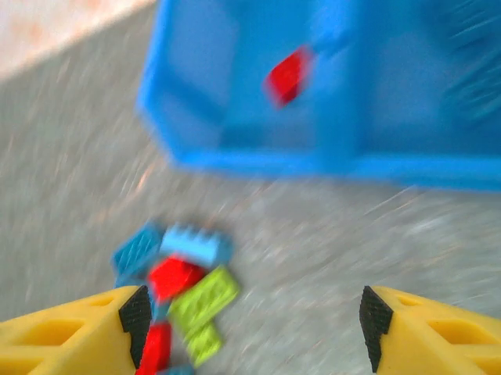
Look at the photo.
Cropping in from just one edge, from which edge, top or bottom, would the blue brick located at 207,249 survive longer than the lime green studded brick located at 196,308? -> bottom
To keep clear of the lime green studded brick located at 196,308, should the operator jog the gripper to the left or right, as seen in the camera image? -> right
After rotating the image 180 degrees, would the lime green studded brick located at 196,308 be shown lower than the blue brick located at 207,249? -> no
